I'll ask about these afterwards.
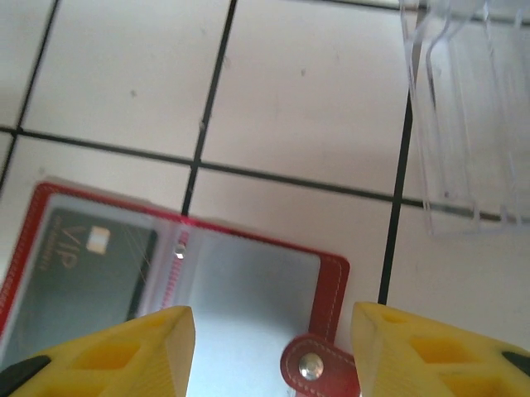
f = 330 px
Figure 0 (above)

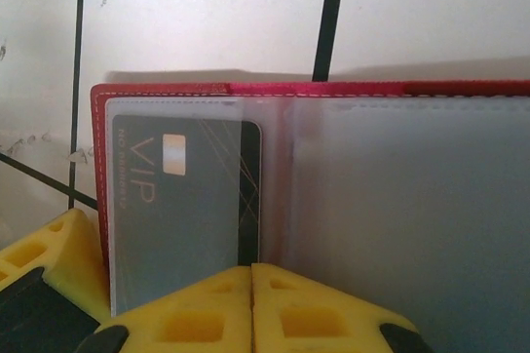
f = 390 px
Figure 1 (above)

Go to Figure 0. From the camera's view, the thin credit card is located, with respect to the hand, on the left.
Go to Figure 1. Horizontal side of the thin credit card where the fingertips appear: right
